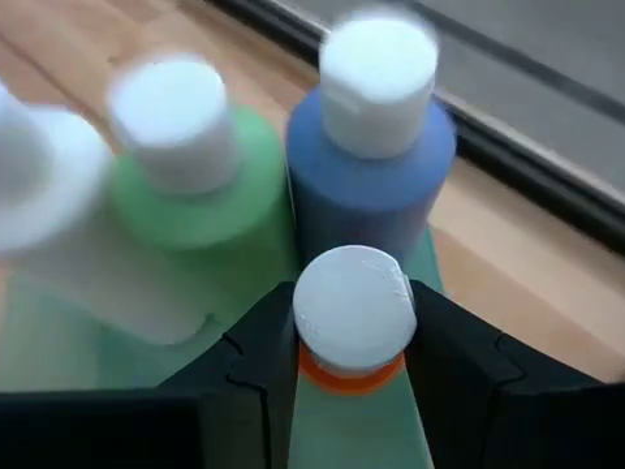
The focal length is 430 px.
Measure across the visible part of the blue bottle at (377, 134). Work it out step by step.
True size ≈ 4.7 cm
Endpoints: (286, 136), (453, 134)
Size in pixels = √((453 - 286)² + (136 - 134)²) = 167 px
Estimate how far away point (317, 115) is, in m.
0.119
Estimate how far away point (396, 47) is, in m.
0.095
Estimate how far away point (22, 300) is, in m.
0.248
